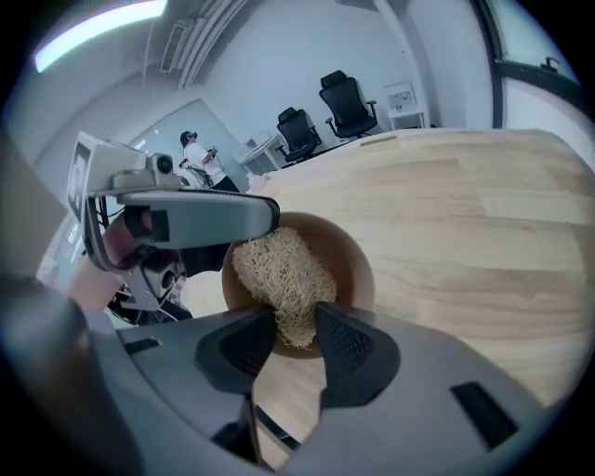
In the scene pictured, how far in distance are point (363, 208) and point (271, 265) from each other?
20.0 centimetres

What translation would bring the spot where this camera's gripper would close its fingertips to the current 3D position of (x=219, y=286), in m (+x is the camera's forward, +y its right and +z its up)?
(0.220, -0.199, -0.087)

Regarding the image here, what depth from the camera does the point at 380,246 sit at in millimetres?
175

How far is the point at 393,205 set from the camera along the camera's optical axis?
0.199 metres

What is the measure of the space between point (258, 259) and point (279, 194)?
1.326 ft

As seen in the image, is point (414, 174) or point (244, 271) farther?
point (414, 174)

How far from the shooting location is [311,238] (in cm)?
11.0

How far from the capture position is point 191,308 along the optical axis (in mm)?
350

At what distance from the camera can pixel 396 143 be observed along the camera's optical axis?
11.48 inches

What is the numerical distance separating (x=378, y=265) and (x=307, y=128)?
90.84 inches

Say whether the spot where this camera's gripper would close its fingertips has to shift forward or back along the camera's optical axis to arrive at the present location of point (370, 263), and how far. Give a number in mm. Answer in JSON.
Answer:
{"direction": "forward", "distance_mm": 65}

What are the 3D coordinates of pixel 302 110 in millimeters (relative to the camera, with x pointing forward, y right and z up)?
(1727, 65, 1891)

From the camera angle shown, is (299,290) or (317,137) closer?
(299,290)

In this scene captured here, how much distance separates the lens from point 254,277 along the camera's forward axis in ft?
0.328

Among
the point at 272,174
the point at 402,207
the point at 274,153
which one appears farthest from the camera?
the point at 274,153

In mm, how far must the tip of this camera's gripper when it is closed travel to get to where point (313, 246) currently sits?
47

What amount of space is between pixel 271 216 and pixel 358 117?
2189 mm

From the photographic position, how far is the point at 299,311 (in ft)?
0.317

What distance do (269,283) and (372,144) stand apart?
46.7cm

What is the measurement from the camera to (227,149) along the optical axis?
2.369 meters

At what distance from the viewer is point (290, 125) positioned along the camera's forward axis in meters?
1.875

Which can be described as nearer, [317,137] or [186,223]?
[186,223]

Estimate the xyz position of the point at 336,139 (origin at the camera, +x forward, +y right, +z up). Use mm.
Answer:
(1974, 610, 1517)

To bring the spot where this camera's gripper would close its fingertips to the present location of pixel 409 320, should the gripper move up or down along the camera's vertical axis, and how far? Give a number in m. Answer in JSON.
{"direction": "down", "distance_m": 0.037}

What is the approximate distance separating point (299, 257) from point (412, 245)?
15.3 centimetres

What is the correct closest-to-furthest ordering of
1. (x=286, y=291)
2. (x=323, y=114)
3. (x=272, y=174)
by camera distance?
(x=286, y=291), (x=272, y=174), (x=323, y=114)

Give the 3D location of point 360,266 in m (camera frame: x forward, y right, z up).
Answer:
(0.104, 0.049, -0.026)
